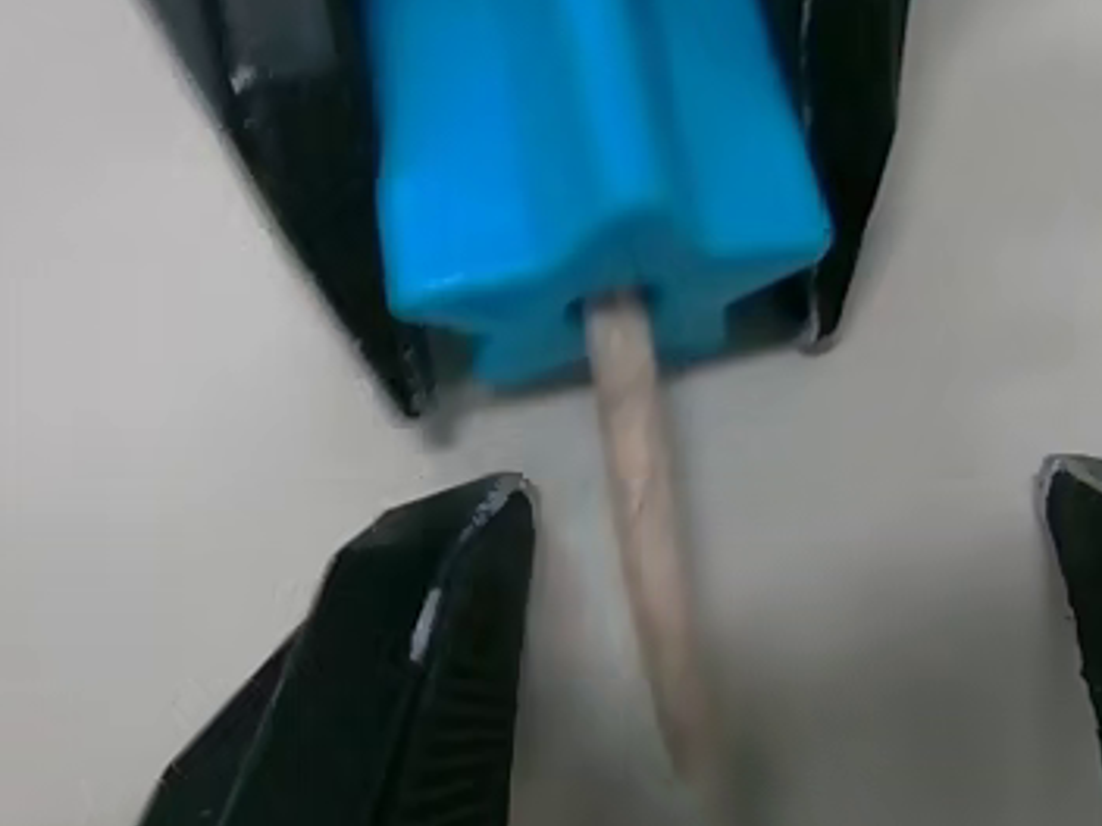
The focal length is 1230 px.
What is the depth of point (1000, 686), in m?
0.098
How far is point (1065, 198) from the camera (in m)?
0.113
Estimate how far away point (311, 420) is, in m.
0.106
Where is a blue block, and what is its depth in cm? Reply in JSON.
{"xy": [593, 132], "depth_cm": 8.4}
